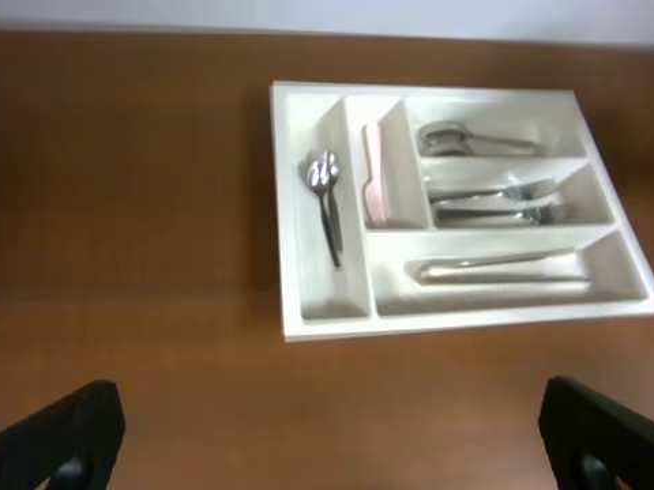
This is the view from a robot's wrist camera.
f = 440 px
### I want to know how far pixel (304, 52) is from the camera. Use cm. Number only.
67.3

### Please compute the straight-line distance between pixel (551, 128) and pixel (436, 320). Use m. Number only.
0.375

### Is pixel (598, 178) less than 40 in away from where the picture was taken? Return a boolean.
True

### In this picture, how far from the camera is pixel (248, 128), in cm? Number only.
59.7

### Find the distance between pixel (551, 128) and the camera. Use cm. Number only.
63.5

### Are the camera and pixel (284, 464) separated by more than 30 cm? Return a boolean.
True

